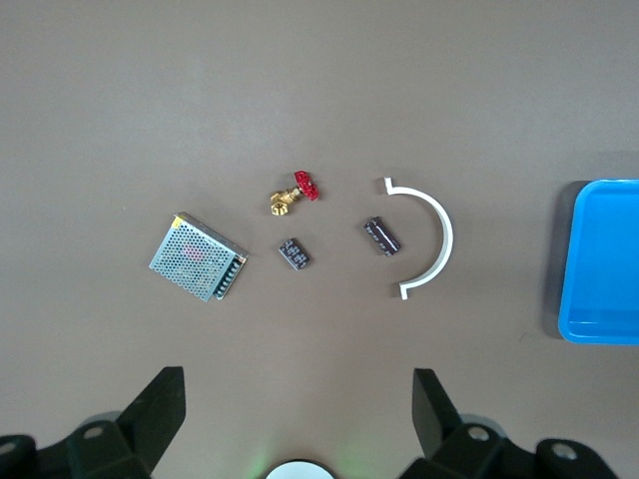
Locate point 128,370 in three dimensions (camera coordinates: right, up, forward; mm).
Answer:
(-354, -231, 699)

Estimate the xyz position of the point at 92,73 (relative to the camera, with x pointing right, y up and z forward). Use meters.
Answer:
(-0.360, 0.266, 0.599)

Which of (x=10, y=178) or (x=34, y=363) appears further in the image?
(x=34, y=363)

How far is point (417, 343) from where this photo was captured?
0.668m

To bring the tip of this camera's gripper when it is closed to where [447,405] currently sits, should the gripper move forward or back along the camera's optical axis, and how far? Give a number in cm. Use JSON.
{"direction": "back", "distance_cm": 4.3}

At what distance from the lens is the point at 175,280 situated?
0.630 m

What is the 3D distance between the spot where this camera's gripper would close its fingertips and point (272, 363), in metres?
0.549

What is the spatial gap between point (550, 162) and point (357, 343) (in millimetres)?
428

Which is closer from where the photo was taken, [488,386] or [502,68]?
[502,68]

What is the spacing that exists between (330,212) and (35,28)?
1.749 feet

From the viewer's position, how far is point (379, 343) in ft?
2.201

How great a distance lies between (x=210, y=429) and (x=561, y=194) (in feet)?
2.411

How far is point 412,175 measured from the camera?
612 millimetres

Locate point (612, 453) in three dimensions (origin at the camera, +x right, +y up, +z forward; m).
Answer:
(0.524, -0.380, 0.696)

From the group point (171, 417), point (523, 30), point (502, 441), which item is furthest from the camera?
point (523, 30)

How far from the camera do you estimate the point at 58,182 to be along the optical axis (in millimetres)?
635

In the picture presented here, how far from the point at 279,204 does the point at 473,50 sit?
0.371 meters

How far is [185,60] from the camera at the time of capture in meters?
0.590

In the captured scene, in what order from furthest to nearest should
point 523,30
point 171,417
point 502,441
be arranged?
point 523,30 → point 171,417 → point 502,441

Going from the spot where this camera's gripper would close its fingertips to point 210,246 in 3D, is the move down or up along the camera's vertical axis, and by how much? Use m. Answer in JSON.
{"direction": "up", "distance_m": 0.057}

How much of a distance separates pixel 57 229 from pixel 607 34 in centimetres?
91.6

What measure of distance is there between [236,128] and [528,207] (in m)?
0.482

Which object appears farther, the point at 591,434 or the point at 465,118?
the point at 591,434

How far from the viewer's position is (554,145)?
0.595 m

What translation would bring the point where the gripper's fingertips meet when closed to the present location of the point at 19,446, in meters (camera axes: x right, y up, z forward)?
(-0.066, 0.011, -0.067)

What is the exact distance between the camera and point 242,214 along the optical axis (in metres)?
0.635

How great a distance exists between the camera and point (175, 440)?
2.380ft
